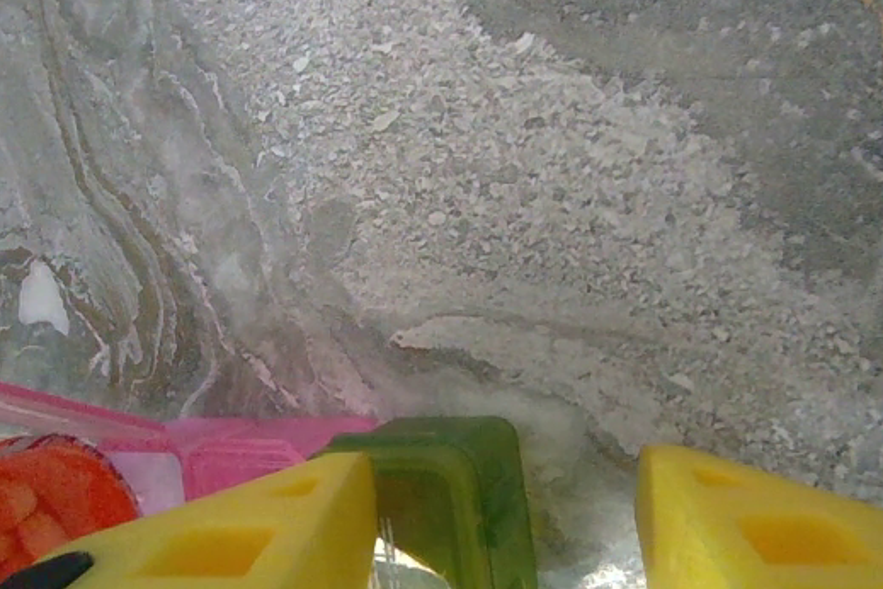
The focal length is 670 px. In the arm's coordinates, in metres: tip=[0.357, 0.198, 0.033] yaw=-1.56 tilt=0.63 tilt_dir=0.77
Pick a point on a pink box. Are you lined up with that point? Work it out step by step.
Pink box: at (174, 462)
Going straight down, the gripper lands at: (553, 445)
Error right in the picture ~ -0.060 m
Error up in the picture ~ -0.004 m
Picture right, in the arm's axes = (cos(yaw), sin(yaw)) = (cos(-1.56), sin(-1.56)) = (0.011, -1.000)
Picture up, in the arm's axes = (-sin(yaw), cos(yaw)) = (1.000, 0.011)
Move = error right * picture right + error up * picture up = -0.060 * (0.011, -1.000) + (-0.004) * (1.000, 0.011) = (-0.005, 0.060) m
Target = tip + move = (0.357, 0.198) + (-0.005, 0.060) = (0.352, 0.258) m
Distance to move = sqrt((-0.005)**2 + 0.060**2) = 0.060 m
Lined up (within 0.02 m)? 0.060 >= 0.02, so no
